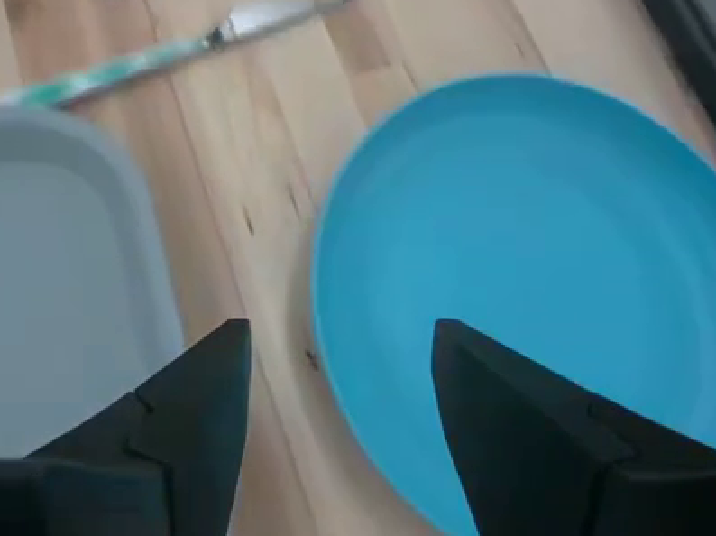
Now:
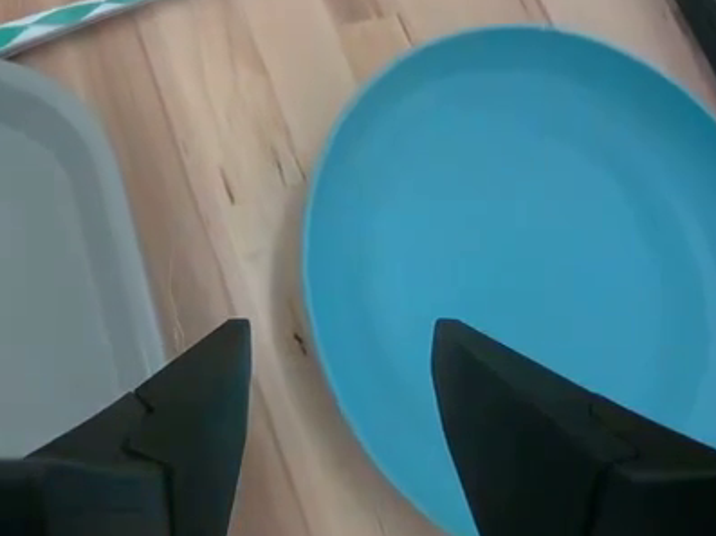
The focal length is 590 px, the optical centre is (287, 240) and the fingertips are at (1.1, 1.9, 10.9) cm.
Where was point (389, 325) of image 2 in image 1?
[394, 337]
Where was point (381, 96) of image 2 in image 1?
[387, 137]
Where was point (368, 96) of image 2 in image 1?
[377, 136]
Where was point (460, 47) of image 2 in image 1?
[462, 93]
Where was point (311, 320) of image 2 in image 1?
[319, 335]
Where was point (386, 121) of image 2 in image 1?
[392, 159]
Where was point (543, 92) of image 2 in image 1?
[540, 133]
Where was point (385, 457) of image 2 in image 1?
[386, 461]
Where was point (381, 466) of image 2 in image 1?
[382, 469]
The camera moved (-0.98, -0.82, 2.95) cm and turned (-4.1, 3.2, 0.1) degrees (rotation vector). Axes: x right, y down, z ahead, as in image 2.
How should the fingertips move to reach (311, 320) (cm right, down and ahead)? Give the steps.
Same point in image 1: (319, 335)
Lens distortion: small
With the camera's turn undone = (319, 335) rotated by (4.1, -3.2, -0.1) degrees = (286, 292)
Disparity in y = 292 − 320 = -28 px
Pixels from centre = 292 − 240 = 52 px
Depth = (focal length × move down − pixels from centre × move ahead) / disparity = (590 × (-0.82) − 52 × 2.95) / (-28) = (-483.8 − 153.4) / (-28) = -637.2 / (-28) = 22.8 cm
Right of the camera = (x − centre x) × depth / focal length = (311 − 287) × 22.8 / 590 = 0.9 cm
Down from the camera = (y − centre y) × depth / focal length = (320 − 240) × 22.8 / 590 = 3.1 cm
From the fingertips = (right, down, depth) − fingertips = (0.9, 3.1, 22.8) − (1.1, 1.9, 10.9) = (-0.2, 1.2, 11.9) cm
If I closed now, would that point be between the fingertips? no
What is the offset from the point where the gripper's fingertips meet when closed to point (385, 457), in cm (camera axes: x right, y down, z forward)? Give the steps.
Same point in image 1: (386, 461)
Lens distortion: small
With the camera's turn undone = (386, 461) rotated by (4.1, -3.2, -0.1) degrees = (351, 412)
Disparity in y = 412 − 457 = -45 px
Pixels from centre = 412 − 240 = 172 px
Depth = (focal length × move down − pixels from centre × move ahead) / disparity = (590 × (-0.82) − 172 × 2.95) / (-45) = (-483.8 − 507.4) / (-45) = -991.2 / (-45) = 22.0 cm
Right of the camera = (x − centre x) × depth / focal length = (385 − 287) × 22.0 / 590 = 3.7 cm
Down from the camera = (y − centre y) × depth / focal length = (457 − 240) × 22.0 / 590 = 8.1 cm
From the fingertips = (right, down, depth) − fingertips = (3.7, 8.1, 22.0) − (1.1, 1.9, 10.9) = (2.6, 6.2, 11.1) cm
If I closed now, would that point be between the fingertips? no
